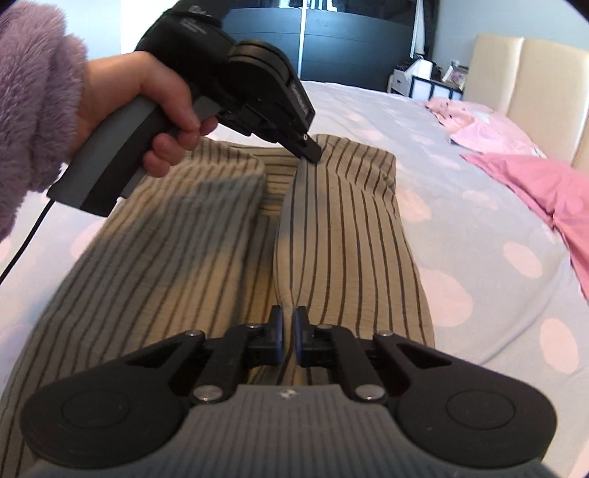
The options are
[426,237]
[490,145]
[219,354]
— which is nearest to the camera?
[219,354]

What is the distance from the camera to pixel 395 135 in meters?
0.577

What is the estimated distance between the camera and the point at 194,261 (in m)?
0.191

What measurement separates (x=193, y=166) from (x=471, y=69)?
5.174 feet

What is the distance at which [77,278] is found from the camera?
0.164 m

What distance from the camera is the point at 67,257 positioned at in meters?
0.211

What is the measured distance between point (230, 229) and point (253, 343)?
139 mm

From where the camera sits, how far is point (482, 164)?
0.505 metres

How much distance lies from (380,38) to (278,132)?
7.224ft

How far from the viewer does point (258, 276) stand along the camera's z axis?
0.643 feet

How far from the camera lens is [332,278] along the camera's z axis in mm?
184

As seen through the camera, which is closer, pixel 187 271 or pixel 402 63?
pixel 187 271

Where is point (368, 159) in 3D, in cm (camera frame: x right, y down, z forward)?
(9.0, -10.1, 29.8)

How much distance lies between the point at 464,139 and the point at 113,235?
2.676 ft

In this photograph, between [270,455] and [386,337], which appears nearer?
[270,455]

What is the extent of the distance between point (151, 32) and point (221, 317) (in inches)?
7.22

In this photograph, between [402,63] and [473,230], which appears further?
[402,63]

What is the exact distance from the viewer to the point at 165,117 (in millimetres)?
153

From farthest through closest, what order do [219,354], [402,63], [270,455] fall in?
[402,63] > [219,354] > [270,455]

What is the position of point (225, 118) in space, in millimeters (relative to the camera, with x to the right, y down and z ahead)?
(-55, -110, 214)

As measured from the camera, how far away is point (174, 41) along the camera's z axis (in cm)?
11.9

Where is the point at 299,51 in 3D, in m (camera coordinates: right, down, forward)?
(0.071, -1.557, 1.799)

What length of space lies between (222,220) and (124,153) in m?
0.103
